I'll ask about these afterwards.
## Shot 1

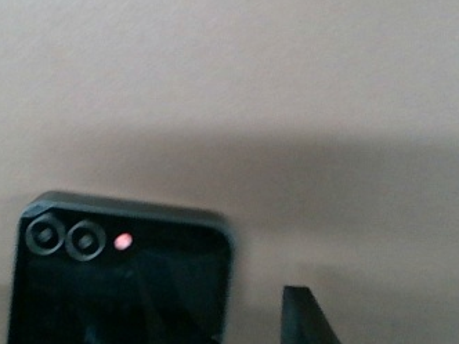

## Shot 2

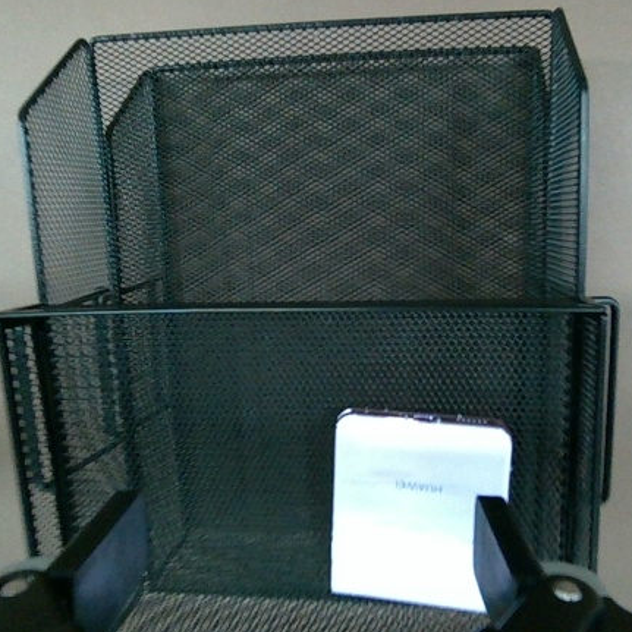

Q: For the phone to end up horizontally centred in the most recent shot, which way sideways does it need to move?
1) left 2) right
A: 1) left
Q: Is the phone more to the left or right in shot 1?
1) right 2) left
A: 2) left
